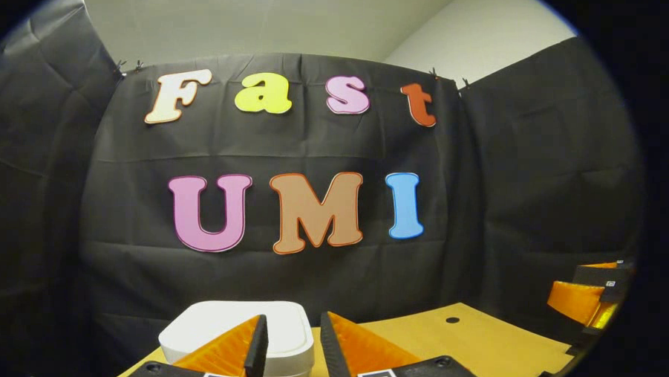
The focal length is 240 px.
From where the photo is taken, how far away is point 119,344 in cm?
43.9

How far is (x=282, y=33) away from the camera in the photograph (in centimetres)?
143.1

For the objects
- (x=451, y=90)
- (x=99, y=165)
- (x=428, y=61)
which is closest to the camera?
(x=99, y=165)

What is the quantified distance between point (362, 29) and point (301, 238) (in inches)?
77.06

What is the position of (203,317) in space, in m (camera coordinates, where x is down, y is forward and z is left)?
(0.223, 0.265, 0.191)

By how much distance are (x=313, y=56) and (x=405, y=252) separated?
1024 millimetres

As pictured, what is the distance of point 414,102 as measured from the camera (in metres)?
0.973

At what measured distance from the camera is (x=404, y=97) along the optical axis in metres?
0.965

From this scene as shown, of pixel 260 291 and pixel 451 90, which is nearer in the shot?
pixel 260 291

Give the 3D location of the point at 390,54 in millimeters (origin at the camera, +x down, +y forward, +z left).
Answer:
(-1457, 1897, -611)

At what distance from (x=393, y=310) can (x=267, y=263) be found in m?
0.555

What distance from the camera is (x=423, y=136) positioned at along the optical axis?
94.8 cm

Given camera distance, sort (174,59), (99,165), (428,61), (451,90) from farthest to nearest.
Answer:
(428,61) > (451,90) > (174,59) > (99,165)

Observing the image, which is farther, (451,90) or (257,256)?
(451,90)

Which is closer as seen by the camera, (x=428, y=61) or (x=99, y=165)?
(x=99, y=165)

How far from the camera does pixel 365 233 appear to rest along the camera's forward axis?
830 mm

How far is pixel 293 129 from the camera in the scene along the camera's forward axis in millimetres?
822

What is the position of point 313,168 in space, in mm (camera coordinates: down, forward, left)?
(-79, 811, 71)

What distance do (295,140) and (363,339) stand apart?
0.783 m

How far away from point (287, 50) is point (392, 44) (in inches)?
38.25

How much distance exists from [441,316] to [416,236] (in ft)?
1.295

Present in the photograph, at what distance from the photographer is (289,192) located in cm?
77.1

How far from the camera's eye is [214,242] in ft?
2.246
